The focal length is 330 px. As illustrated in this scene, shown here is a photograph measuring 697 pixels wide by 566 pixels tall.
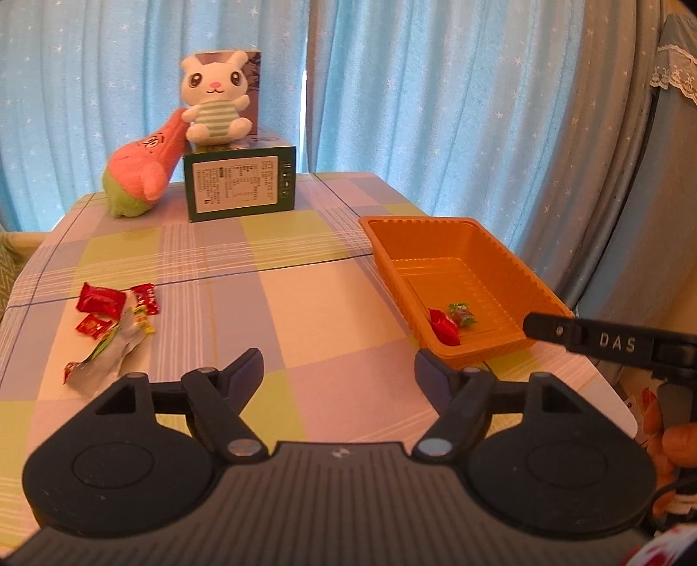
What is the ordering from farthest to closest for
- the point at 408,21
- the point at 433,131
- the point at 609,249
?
1. the point at 609,249
2. the point at 433,131
3. the point at 408,21

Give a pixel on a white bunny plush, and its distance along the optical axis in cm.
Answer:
[216, 98], 47.8 cm

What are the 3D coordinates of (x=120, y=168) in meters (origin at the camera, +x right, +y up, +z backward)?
(-0.420, 0.203, -0.495)

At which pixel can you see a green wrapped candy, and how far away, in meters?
(462, 315), 0.394 meters

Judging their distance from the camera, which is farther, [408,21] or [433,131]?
[433,131]

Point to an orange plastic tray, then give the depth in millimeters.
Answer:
(462, 244), 529 millimeters

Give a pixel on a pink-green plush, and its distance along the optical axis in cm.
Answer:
[144,170], 50.6 cm

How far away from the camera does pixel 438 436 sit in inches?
2.49

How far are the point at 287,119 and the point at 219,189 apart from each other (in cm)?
33.3

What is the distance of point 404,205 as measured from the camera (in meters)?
0.703

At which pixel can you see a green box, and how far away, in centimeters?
(240,183), 54.7 centimeters

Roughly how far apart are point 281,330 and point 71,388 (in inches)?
10.20

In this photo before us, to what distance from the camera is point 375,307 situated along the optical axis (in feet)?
1.373

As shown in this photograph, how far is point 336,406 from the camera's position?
293 millimetres

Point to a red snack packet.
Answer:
(444, 333)

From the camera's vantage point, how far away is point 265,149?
533mm

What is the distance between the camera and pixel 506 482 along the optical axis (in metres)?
0.045

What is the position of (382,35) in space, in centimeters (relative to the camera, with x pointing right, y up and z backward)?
(11.1, 64.1, -69.4)

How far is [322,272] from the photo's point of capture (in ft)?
1.532

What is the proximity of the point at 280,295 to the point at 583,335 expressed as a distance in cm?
35.2

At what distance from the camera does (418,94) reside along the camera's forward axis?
80.4 cm

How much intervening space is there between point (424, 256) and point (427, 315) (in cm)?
14.7

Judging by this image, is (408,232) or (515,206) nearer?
(408,232)
